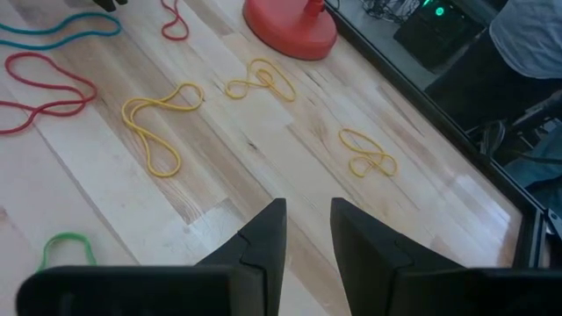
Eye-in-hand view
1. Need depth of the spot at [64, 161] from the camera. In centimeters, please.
approximately 22.2 centimeters
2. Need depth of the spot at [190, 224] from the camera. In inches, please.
approximately 9.3 inches
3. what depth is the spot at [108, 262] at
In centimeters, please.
approximately 20.0 centimeters
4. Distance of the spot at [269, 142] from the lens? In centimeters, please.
approximately 31.3 centimeters
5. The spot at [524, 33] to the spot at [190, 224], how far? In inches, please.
approximately 61.0 inches
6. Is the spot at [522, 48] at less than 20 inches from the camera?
no
